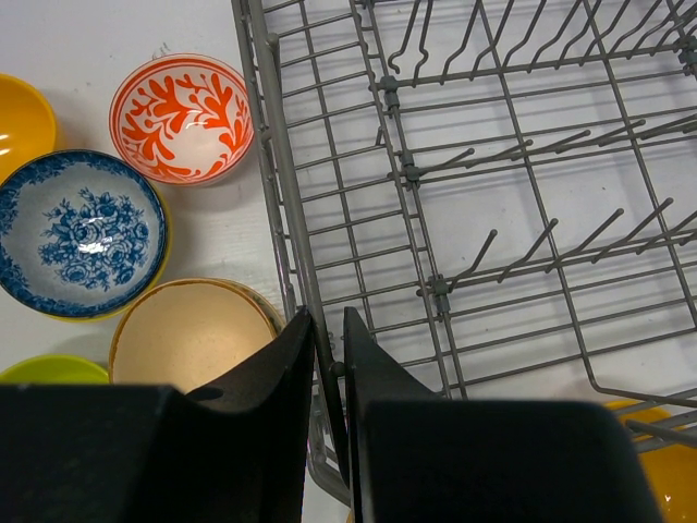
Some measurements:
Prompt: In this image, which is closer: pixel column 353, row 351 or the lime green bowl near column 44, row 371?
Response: That's pixel column 353, row 351.

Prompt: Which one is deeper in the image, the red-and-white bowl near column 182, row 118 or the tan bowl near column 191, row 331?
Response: The red-and-white bowl is the farther one.

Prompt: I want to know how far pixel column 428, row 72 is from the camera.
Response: The camera is 41.7 centimetres from pixel column 428, row 72.

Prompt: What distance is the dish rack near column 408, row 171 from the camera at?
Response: The camera is 38.2 centimetres from the dish rack near column 408, row 171.

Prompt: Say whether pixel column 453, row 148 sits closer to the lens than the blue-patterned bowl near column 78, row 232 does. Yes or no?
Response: no

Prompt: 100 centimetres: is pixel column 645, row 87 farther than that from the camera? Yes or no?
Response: no

